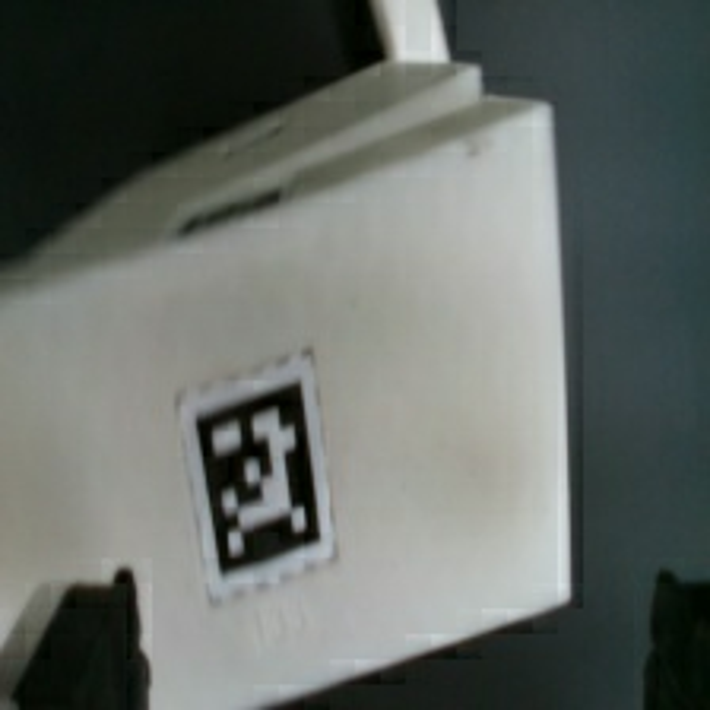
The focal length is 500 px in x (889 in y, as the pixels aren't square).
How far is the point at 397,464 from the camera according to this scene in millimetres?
95

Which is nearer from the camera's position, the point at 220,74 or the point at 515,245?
the point at 515,245

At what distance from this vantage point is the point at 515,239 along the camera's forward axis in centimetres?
9.0

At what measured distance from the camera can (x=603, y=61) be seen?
0.255 m

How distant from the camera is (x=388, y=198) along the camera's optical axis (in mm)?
87

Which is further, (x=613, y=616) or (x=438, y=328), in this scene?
(x=613, y=616)

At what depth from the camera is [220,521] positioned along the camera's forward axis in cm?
9.4

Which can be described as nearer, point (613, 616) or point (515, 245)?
point (515, 245)

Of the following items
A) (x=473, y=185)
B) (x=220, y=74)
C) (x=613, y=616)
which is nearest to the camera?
(x=473, y=185)

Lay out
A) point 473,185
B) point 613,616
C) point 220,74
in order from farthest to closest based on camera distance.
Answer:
point 613,616 > point 220,74 > point 473,185

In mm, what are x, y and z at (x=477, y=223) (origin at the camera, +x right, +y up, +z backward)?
(21, 13, -89)

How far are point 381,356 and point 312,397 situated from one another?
13mm

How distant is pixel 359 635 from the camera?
101 mm

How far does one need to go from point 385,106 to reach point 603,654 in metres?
0.286

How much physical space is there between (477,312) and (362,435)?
2.5cm

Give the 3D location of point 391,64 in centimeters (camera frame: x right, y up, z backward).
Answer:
(1.4, 7.2, -22.5)

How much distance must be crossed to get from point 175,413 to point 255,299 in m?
0.019

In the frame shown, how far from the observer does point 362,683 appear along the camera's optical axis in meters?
0.299

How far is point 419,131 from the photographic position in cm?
10.2

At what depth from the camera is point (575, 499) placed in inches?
11.59

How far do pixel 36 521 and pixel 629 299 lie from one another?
0.280m

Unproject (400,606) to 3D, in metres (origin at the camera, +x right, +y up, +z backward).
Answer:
(0.008, -0.029, -0.101)

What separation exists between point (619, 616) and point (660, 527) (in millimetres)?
40
